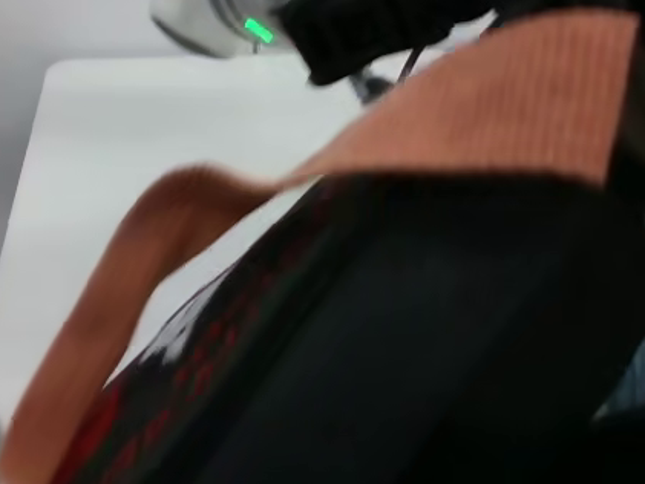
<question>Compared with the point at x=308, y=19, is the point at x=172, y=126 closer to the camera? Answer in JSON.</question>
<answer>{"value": false}</answer>
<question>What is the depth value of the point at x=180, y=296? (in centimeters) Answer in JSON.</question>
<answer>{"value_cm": 55.8}</answer>
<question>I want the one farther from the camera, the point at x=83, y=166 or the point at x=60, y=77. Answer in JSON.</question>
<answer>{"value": "point at x=60, y=77"}</answer>
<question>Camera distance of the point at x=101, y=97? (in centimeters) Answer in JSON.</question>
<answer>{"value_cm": 75.8}</answer>
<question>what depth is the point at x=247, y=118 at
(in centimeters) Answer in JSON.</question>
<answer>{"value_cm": 74.0}</answer>
